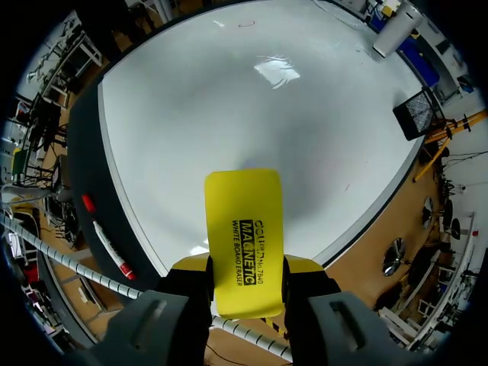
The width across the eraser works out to 4 centimetres.
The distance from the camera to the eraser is 9 centimetres.
